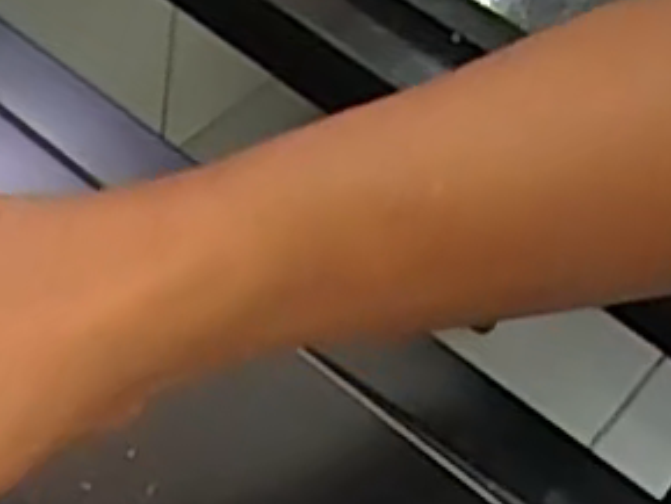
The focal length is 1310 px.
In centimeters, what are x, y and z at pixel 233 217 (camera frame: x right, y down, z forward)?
(-2.2, -0.7, 27.9)

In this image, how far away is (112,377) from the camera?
27.1 cm

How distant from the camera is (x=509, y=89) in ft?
1.009

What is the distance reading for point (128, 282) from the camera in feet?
0.881

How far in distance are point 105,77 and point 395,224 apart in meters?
0.650

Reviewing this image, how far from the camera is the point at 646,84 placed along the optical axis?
0.307m

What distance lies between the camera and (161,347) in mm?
278

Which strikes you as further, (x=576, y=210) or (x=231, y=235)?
(x=576, y=210)

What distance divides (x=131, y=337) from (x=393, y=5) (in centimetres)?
22.0

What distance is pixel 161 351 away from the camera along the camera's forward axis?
0.280 m

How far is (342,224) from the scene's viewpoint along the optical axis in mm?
288

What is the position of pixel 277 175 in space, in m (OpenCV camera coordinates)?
(-0.012, -0.016, 0.282)

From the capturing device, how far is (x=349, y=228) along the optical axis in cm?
28.9

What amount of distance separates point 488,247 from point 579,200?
0.024 m

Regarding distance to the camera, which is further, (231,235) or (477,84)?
(477,84)

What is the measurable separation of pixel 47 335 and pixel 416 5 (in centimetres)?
22.8

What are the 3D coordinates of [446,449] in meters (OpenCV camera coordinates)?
(0.032, 0.058, 0.403)

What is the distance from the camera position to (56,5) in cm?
86.5

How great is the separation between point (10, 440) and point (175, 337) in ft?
0.138

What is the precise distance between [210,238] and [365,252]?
0.037 m
